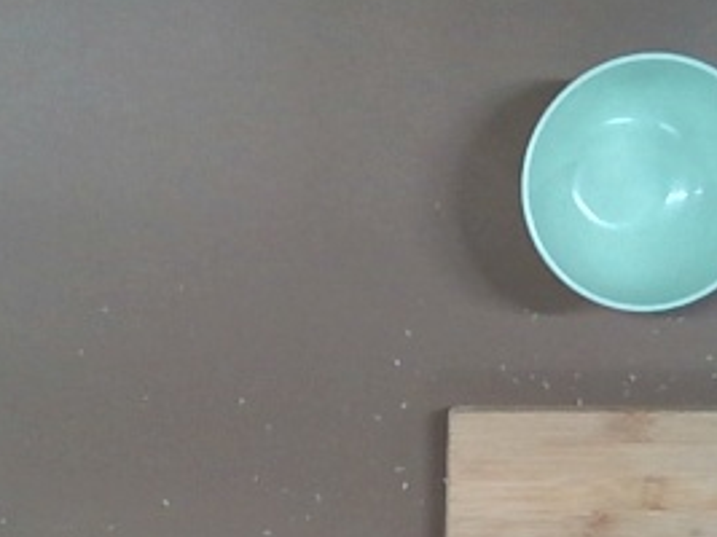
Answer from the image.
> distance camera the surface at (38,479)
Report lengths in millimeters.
Maybe 557 millimeters.
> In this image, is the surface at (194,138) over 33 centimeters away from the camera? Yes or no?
Yes.
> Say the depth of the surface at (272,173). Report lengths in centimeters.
Roughly 54.2 centimeters from the viewpoint.
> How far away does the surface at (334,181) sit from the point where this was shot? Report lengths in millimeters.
Looks like 542 millimeters.
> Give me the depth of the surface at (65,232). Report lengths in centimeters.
54.5 centimeters or so.
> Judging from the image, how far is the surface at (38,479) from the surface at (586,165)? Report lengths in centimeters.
My estimate is 33.3 centimeters.
